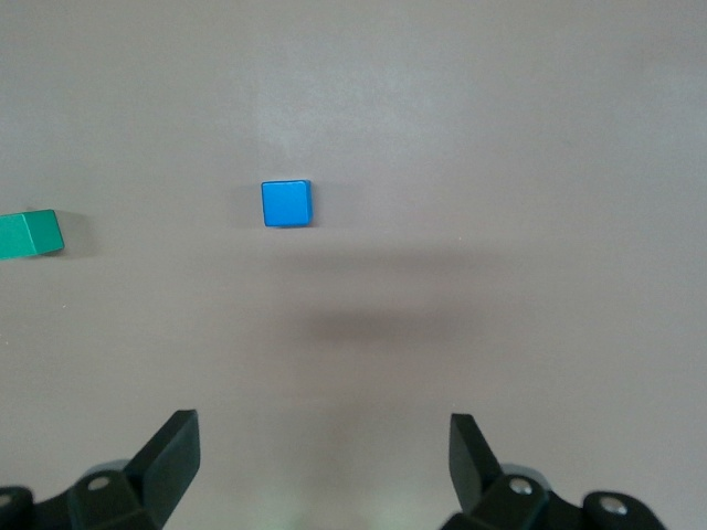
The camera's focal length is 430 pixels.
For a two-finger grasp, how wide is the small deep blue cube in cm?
5.4
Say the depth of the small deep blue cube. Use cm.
47.5
